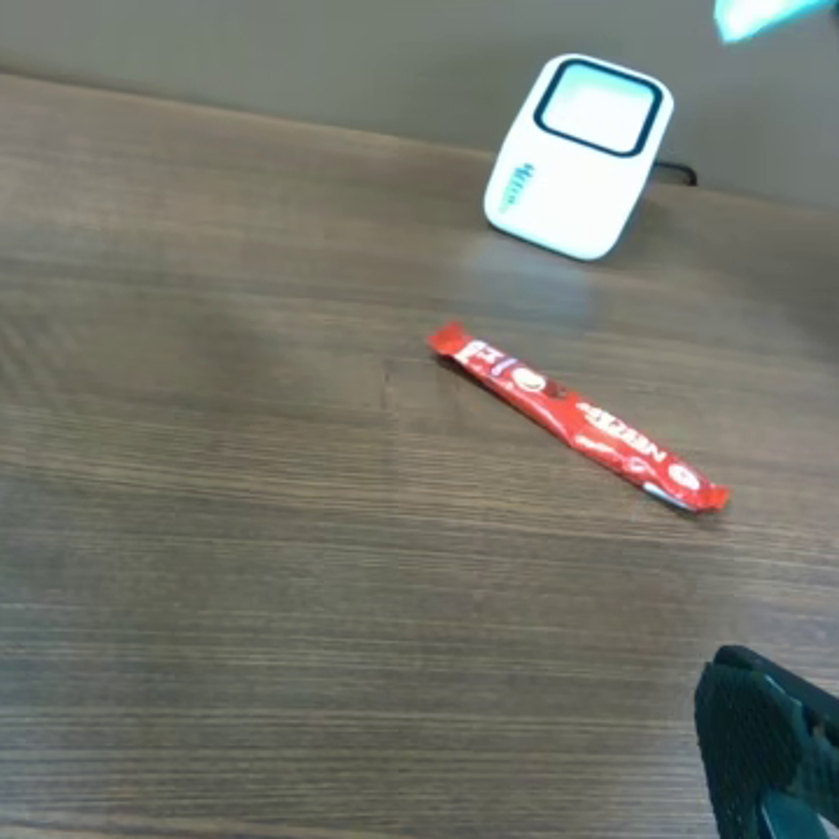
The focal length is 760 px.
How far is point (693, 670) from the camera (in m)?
0.280
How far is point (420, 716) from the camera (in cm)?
24.9
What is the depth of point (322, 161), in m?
0.534
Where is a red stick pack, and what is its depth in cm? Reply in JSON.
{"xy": [586, 427], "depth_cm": 35.8}
